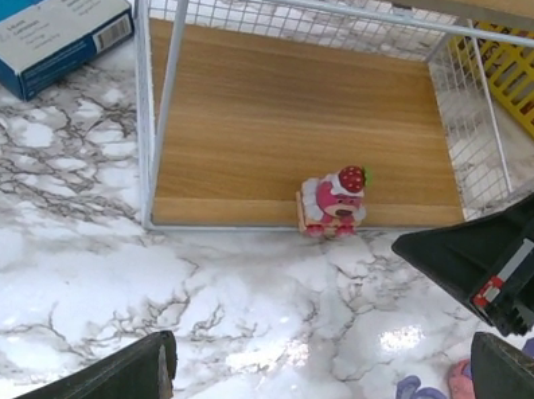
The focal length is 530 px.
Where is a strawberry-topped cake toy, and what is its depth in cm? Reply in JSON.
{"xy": [332, 211], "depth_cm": 41.2}
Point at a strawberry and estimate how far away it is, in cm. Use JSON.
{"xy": [354, 178], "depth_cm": 39.3}
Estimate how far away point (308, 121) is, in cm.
47.9
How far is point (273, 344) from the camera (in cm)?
41.8
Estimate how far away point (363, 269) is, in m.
0.47
